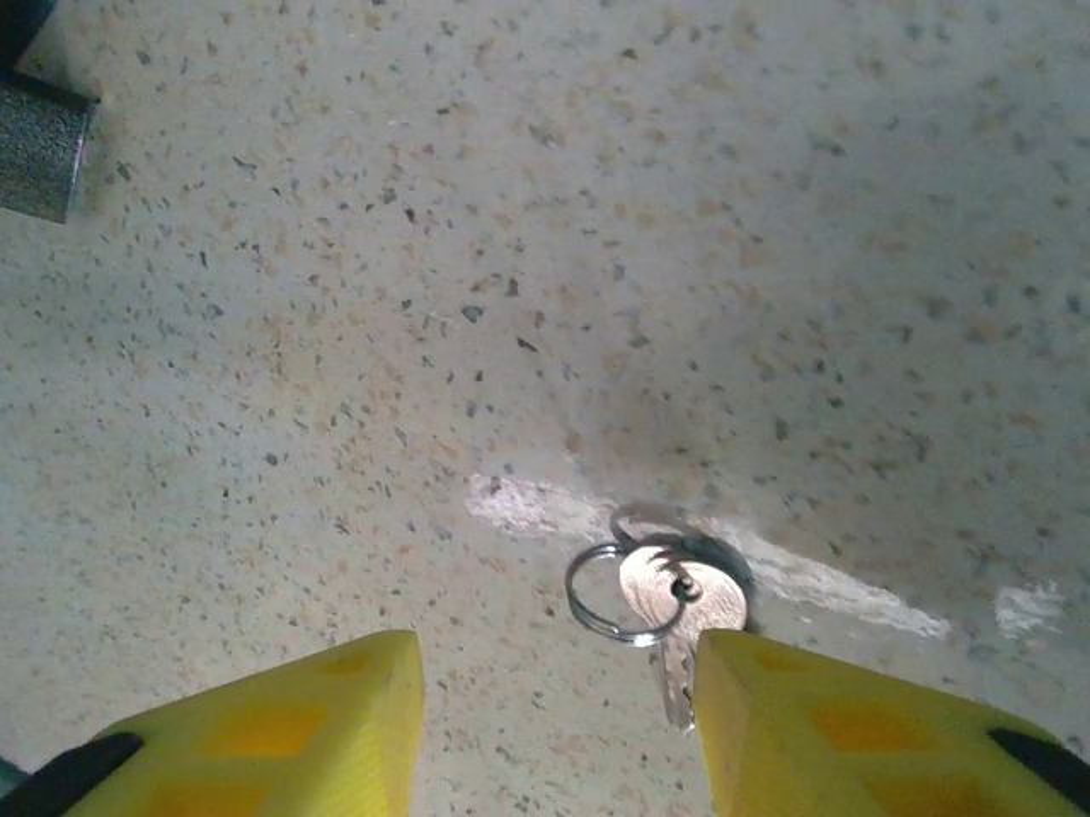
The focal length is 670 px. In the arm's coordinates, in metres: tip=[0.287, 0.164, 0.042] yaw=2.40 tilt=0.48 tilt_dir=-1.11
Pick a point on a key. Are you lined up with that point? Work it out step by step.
Key: at (680, 610)
Going straight down, the gripper lands at: (635, 558)
Error right in the picture ≈ 0.009 m
Error up in the picture ≈ -0.008 m
Picture right, in the arm's axes = (cos(yaw), sin(yaw)) = (cos(2.40), sin(2.40)) = (-0.737, 0.675)
Picture up, in the arm's axes = (-sin(yaw), cos(yaw)) = (-0.675, -0.737)
Move = error right · picture right + error up · picture up = 0.009 · (-0.737, 0.675) + (-0.008) · (-0.675, -0.737) = (-0.001, 0.012) m
Goal = tip + move = (0.287, 0.164) + (-0.001, 0.012) = (0.286, 0.176) m
Distance to move = √((-0.001)² + 0.012²) = 0.012 m
Lined up (within 0.02 m)? 0.012 < 0.02, so yes
